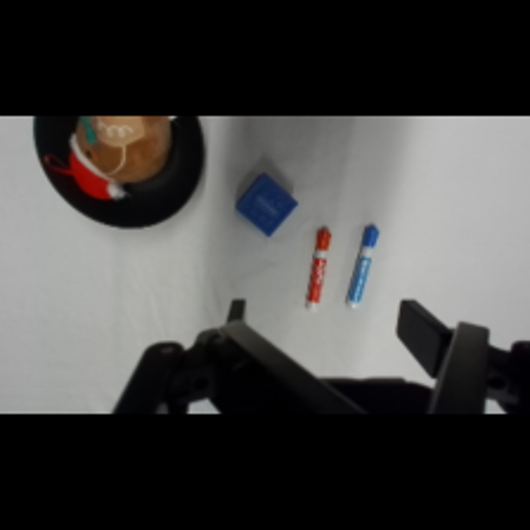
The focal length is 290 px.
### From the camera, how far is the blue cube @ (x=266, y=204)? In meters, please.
0.35 m.

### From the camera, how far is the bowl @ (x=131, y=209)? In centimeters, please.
35 cm.

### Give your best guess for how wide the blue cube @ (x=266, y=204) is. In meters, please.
0.06 m.

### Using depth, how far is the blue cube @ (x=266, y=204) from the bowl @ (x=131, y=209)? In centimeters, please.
17 cm.

